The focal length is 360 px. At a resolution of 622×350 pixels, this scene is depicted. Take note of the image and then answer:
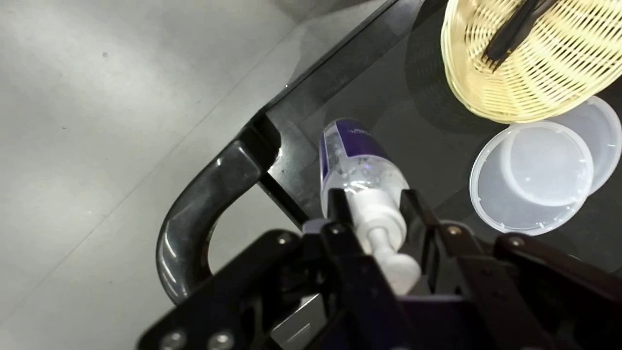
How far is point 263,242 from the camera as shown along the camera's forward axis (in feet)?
0.382

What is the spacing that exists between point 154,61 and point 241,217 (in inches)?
21.75

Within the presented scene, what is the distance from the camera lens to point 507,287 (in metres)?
0.091

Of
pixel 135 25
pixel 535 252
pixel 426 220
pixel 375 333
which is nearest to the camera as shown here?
pixel 375 333

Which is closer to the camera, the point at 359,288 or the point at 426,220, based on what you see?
the point at 359,288

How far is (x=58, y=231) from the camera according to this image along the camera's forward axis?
1244 mm

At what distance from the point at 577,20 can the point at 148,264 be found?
1.350 metres

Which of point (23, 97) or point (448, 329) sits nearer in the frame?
point (448, 329)

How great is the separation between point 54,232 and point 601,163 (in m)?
1.498

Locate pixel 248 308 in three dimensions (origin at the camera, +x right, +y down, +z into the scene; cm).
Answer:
(-1.7, 3.5, 9.2)

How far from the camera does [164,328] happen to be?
81 mm

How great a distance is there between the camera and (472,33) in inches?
12.83

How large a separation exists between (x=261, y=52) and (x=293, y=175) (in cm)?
81.7

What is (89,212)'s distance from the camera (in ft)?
4.023

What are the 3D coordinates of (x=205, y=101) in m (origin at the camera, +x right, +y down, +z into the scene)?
(-0.333, -0.234, 1.121)

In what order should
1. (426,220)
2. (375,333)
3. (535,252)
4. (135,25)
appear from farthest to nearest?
(135,25), (426,220), (535,252), (375,333)

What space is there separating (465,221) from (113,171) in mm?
1153

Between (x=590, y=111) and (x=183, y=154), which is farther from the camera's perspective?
(x=183, y=154)

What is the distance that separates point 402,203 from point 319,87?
0.671 feet

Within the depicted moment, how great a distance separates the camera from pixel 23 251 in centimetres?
126.2

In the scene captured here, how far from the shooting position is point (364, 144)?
21.5 cm

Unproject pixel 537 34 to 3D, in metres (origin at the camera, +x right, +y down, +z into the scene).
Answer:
(0.207, -0.130, 0.328)

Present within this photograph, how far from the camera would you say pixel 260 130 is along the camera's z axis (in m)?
0.338
